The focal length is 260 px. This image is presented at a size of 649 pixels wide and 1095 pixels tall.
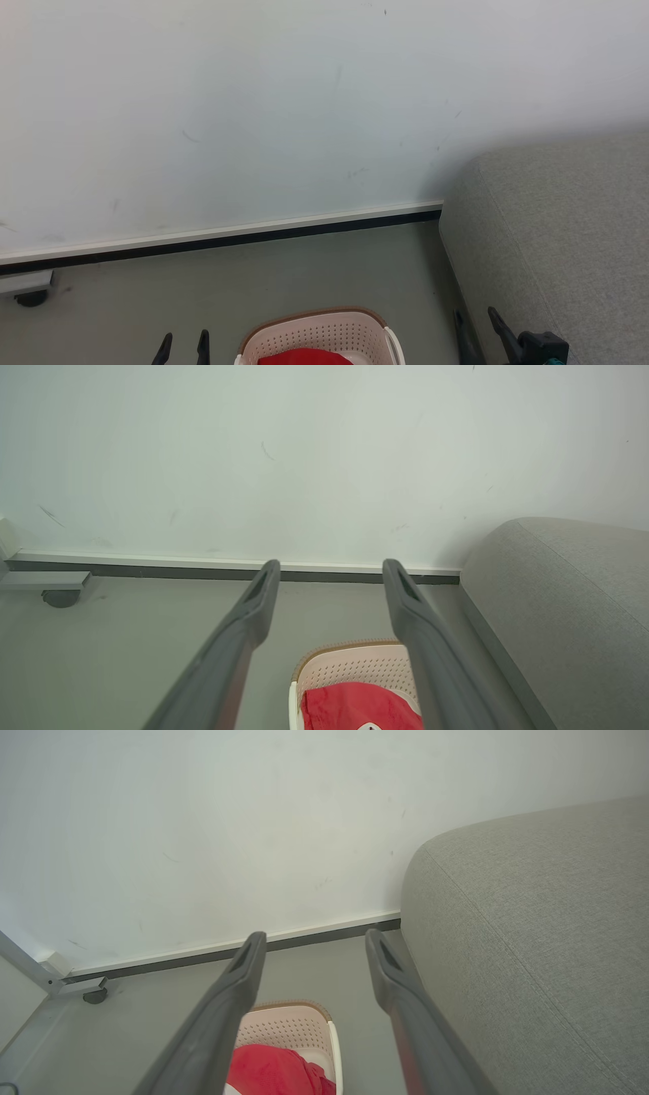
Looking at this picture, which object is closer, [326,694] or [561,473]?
[326,694]

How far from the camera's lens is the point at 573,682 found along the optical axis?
1.387ft

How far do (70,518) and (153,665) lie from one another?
1.260 ft

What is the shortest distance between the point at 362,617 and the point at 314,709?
0.998 feet

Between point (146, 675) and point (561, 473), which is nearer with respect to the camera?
point (146, 675)

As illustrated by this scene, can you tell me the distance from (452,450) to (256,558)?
0.575 metres

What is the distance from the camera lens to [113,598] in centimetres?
61.8

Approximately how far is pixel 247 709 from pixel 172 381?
62.8 centimetres

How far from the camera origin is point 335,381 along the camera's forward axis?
0.520 metres

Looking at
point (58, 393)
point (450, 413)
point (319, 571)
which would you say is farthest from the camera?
point (319, 571)

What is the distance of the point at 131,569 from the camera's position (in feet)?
2.178

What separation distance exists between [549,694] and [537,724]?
0.093m

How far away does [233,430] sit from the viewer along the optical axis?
21.17 inches

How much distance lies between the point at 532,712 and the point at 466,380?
0.725 meters

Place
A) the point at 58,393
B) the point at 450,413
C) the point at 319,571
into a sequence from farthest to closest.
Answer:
1. the point at 319,571
2. the point at 450,413
3. the point at 58,393

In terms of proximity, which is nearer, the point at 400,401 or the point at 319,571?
the point at 400,401

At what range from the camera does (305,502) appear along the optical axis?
25.55 inches

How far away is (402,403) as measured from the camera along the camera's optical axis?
0.562m

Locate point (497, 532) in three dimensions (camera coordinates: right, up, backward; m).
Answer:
(0.442, 0.038, -0.653)

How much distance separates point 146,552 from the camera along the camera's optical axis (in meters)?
0.648

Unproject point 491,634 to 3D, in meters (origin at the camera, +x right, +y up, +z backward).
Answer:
(0.412, -0.214, -0.616)

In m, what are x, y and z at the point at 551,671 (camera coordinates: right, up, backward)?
(0.437, -0.239, -0.463)

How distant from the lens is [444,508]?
2.381ft
